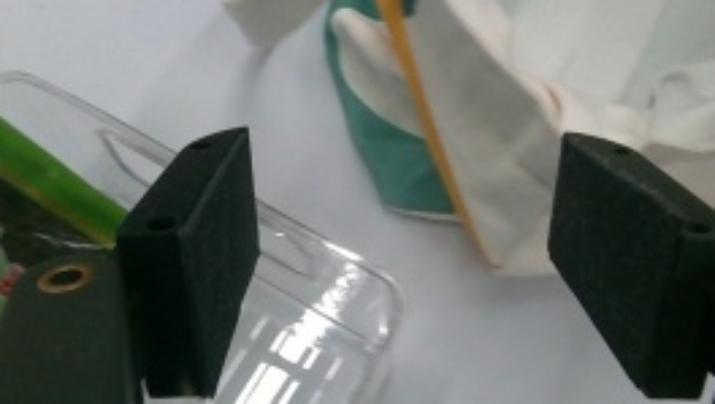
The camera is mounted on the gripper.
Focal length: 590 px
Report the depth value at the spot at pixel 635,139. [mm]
228 mm.
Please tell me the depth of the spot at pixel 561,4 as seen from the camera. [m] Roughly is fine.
0.32 m.
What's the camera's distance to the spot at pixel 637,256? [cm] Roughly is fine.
9 cm.
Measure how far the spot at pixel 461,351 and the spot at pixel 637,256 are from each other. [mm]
150 mm.
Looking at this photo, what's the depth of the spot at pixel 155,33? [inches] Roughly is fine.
12 in.
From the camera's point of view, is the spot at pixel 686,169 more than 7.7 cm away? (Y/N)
Y.
